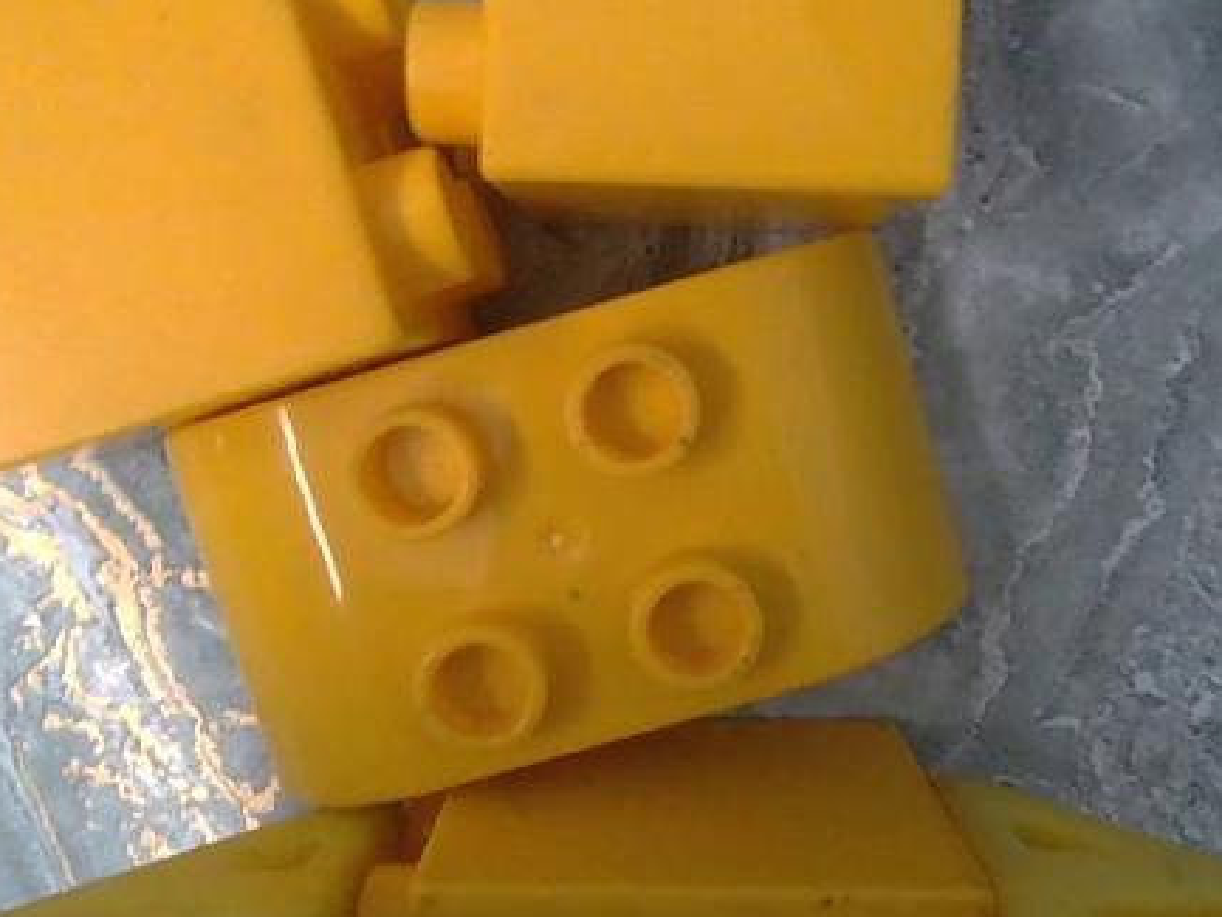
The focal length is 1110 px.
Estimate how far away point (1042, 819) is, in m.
0.08
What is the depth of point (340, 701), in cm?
8.0
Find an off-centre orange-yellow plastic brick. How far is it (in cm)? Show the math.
Position in the image: (656, 509)
Edge pixels: (233, 631), (927, 429)
Span in the image = √((927 − 233)² + (631 − 429)²) = 723 px
Physical span ≈ 5.6 cm
Depth = focal length × physical span ÷ span in the image = 1110 × 5.6 ÷ 723 = 8.6 cm
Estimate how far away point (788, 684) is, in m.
0.08
